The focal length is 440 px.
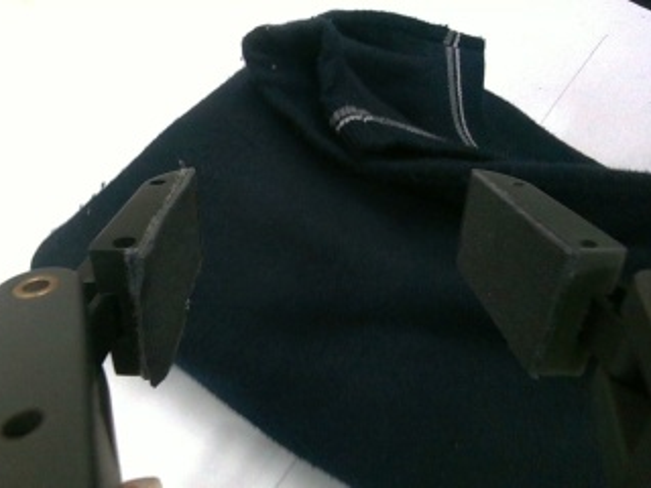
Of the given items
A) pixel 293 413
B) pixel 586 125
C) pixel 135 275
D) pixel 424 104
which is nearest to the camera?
pixel 135 275

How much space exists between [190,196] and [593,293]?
9.0 centimetres

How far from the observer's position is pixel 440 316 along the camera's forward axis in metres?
0.19

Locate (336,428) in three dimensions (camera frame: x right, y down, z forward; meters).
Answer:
(0.004, 0.071, 0.171)

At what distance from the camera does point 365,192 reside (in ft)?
0.71

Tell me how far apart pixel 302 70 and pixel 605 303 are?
0.19 m

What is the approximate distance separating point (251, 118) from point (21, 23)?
0.18 meters

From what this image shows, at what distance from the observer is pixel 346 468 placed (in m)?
0.17

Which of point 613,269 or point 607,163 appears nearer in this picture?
point 613,269

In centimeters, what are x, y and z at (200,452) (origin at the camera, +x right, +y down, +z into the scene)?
(-5.0, 8.3, 17.3)

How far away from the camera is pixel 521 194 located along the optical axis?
0.10m

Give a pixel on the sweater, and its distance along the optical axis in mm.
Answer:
[381, 267], 196 mm

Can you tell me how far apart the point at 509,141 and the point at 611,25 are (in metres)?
0.18

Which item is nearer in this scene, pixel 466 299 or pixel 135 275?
pixel 135 275

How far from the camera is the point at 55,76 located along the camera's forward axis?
0.25 m

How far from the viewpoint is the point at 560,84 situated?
12.27 inches

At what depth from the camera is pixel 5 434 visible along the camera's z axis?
49 mm

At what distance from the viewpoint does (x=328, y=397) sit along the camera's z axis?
0.566 ft
